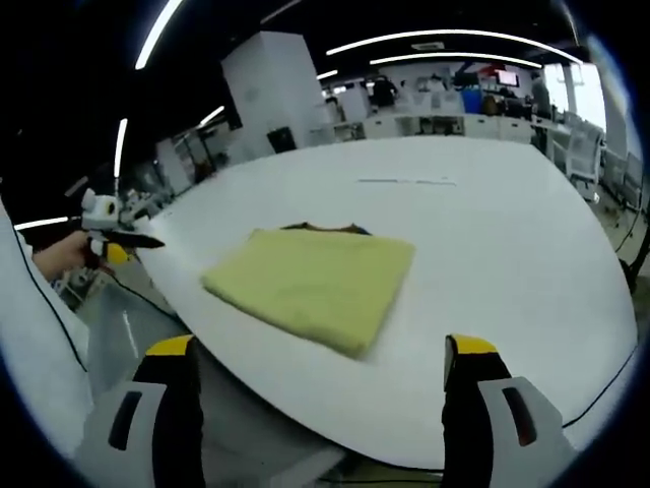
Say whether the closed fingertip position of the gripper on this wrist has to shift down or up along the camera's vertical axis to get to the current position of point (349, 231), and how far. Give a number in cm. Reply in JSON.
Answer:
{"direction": "up", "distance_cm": 8.1}

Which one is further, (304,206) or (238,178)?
(238,178)

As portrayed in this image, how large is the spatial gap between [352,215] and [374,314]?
0.270 m

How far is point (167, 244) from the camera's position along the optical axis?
0.718m

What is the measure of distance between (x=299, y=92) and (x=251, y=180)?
2492 millimetres

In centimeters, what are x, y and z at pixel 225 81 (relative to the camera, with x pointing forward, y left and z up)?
(261.7, 161.8, 276.7)

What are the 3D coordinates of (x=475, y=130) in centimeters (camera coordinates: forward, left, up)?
(154.3, -157.1, 116.1)

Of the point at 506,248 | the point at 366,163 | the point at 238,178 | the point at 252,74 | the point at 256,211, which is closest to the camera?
the point at 506,248

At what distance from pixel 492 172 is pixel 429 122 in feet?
14.472

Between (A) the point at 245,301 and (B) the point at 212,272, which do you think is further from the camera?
(B) the point at 212,272

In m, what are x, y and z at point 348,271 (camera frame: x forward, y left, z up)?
(0.320, -0.041, -0.041)

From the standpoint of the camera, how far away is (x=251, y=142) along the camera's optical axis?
3.222 meters

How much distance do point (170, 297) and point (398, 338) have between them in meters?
0.486

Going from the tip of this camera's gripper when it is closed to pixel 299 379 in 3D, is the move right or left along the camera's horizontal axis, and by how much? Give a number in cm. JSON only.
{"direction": "left", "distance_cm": 3.6}

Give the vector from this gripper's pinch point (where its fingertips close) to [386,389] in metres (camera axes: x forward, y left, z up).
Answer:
(0.046, -0.054, -0.090)

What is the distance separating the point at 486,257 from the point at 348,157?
74.8cm

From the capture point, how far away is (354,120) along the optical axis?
2297mm

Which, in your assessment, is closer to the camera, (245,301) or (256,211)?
(245,301)

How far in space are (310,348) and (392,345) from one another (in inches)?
3.84

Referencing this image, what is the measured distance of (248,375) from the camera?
0.224 m

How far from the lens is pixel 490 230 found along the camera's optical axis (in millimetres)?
297

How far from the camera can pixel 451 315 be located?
0.702 feet

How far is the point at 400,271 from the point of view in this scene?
0.950ft

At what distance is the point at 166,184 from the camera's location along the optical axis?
205.60 inches

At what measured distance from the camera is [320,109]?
2438 mm

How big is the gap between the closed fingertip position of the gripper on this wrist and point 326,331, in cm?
12.0

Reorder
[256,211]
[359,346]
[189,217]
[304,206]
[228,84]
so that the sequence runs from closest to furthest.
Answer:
[359,346], [304,206], [256,211], [189,217], [228,84]
